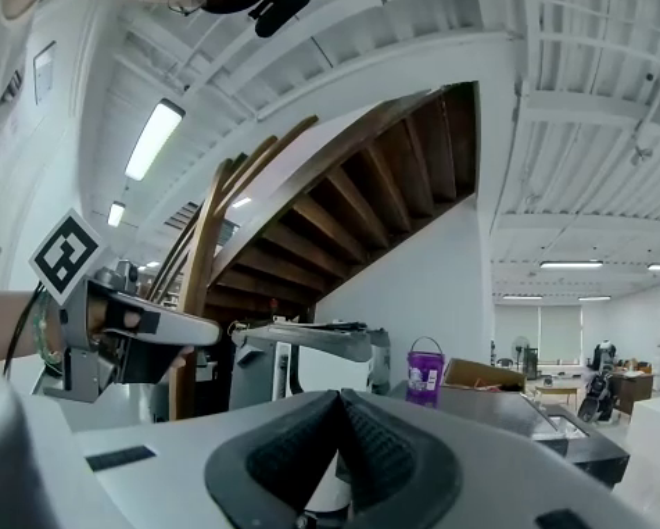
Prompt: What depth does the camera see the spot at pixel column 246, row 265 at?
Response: About 1.49 metres

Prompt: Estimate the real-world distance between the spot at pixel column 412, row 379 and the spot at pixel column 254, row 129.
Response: About 1.83 metres

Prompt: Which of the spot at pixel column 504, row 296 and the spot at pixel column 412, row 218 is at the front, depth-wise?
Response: The spot at pixel column 412, row 218

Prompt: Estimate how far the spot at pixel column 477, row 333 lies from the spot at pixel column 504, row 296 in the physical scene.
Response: About 4.18 metres

